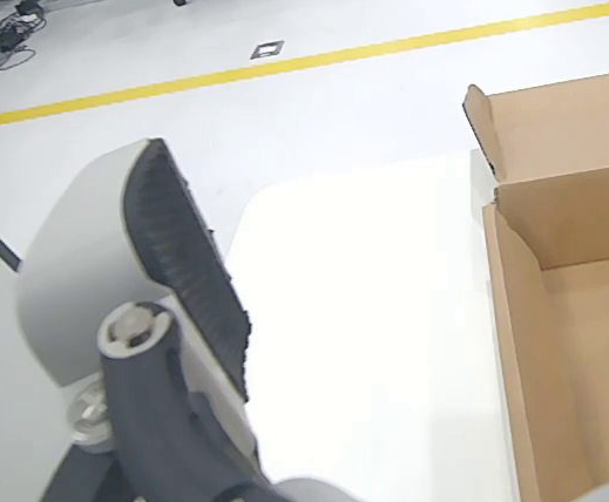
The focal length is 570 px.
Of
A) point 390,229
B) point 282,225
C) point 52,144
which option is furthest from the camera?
point 52,144

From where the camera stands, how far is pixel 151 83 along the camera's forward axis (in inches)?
96.23

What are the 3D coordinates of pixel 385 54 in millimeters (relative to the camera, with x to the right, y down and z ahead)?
(277, -714, 1998)

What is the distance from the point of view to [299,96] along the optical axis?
199.1 centimetres

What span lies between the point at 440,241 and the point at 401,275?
0.133 feet

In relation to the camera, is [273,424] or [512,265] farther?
[273,424]

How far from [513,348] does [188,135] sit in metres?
1.927

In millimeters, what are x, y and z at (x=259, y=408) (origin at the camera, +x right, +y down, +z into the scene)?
(-25, 97, 384)

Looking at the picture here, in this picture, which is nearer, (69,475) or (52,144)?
(69,475)

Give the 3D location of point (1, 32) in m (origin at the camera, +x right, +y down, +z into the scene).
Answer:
(-1.634, -1.194, 3.371)

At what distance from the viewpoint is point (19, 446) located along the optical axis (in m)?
0.630

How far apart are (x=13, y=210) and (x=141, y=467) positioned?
2.232 m

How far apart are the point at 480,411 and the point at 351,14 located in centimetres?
226.8

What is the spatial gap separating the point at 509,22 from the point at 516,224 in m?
1.829

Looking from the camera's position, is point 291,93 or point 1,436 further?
point 291,93

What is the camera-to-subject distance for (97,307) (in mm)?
103

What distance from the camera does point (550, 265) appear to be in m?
0.348

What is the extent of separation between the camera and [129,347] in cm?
9.0

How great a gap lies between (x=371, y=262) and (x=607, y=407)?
0.661 ft

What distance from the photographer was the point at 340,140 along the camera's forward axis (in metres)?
1.754

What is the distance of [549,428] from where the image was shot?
244mm

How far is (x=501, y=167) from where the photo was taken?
1.191 ft

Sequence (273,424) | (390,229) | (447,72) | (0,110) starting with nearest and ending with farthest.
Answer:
(273,424), (390,229), (447,72), (0,110)
